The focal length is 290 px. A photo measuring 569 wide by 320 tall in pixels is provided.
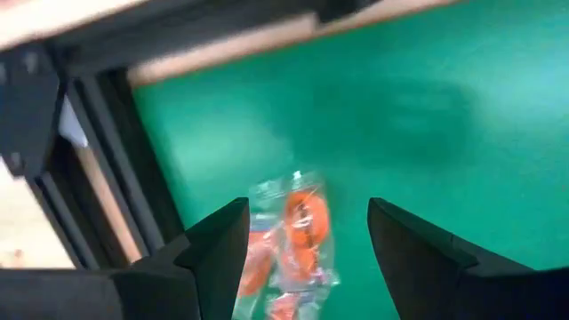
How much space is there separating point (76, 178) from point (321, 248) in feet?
0.473

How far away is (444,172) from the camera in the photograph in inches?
4.84

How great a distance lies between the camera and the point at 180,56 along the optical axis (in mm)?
131

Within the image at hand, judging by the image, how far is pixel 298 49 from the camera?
118mm

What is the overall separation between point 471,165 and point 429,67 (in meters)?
0.045

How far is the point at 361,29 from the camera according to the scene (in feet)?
0.361

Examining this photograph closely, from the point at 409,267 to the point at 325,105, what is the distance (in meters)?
0.072

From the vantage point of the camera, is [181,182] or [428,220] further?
[181,182]

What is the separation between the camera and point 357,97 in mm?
119

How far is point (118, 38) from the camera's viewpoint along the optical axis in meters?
0.122

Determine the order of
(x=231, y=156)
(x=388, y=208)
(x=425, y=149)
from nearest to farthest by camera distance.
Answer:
(x=388, y=208) → (x=425, y=149) → (x=231, y=156)

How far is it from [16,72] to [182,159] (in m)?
0.084

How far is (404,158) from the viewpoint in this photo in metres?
0.124

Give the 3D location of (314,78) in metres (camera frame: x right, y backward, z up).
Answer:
(0.012, -0.120, 0.035)

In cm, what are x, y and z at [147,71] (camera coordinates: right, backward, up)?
(-6.7, -13.7, 4.4)

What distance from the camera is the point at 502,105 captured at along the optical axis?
10.8cm

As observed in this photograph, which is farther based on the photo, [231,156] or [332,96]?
[231,156]

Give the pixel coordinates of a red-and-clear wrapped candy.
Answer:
(293, 239)
